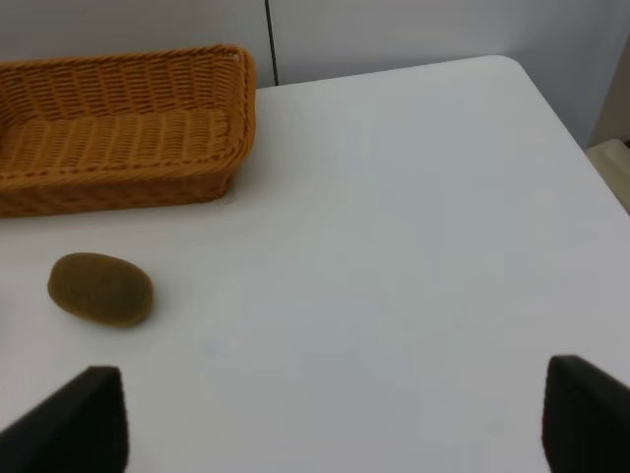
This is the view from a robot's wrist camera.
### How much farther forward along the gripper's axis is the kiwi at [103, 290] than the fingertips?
28.6 centimetres

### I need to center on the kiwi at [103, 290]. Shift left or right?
left

